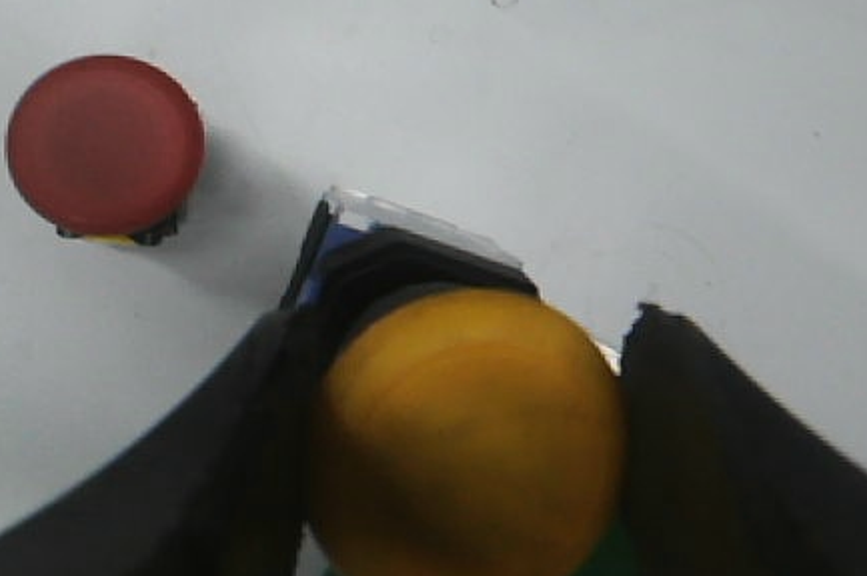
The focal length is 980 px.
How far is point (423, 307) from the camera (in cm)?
12.1
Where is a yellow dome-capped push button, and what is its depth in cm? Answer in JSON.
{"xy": [467, 477], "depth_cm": 11.2}
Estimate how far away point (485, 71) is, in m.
0.304
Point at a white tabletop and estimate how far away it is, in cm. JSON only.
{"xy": [671, 21], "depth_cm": 32.0}
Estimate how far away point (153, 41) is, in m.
0.280
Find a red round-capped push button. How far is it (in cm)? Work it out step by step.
Position in the image: (103, 145)
Opposite edges: (96, 238), (114, 57)
Size in pixels = √((114 - 96)² + (238 - 57)²) = 182 px
True size ≈ 3.8 cm
Depth = focal length × true size / size in pixels = 980 × 3.8 / 182 = 20.5 cm
